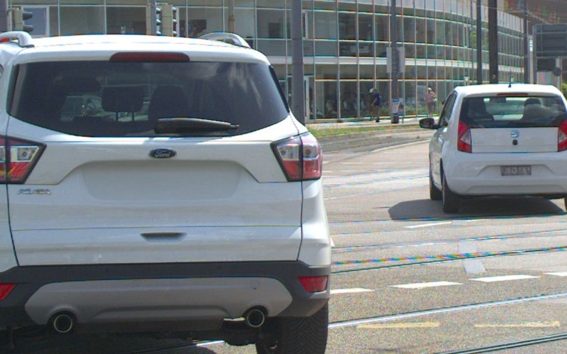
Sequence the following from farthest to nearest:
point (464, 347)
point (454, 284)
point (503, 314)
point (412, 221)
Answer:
1. point (412, 221)
2. point (454, 284)
3. point (503, 314)
4. point (464, 347)

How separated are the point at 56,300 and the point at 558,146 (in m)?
14.7

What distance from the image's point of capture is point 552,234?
20.1 m

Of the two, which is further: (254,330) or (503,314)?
(503,314)

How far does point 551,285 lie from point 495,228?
6.28 metres

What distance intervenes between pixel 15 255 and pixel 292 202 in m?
1.21

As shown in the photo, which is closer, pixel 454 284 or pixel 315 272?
pixel 315 272

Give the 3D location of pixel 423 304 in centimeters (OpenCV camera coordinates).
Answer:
(92, 83, 1352)

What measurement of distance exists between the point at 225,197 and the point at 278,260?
36 cm

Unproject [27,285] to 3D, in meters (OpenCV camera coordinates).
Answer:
(-1.08, 0.46, 8.74)

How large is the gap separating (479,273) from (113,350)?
6916mm

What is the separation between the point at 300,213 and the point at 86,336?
106 centimetres

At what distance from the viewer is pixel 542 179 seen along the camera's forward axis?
2268 cm

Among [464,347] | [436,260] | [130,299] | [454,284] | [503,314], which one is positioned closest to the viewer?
[130,299]

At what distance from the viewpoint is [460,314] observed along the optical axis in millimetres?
13181

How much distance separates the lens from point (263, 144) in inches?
348

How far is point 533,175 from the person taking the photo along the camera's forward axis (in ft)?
74.6

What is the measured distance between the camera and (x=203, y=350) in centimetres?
945

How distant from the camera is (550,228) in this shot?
2086 centimetres

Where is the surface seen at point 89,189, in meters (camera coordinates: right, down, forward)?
(-0.82, 0.05, 8.73)

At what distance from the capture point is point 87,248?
8.67 m

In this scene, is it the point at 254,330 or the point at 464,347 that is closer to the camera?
the point at 254,330

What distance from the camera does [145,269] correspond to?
870 cm
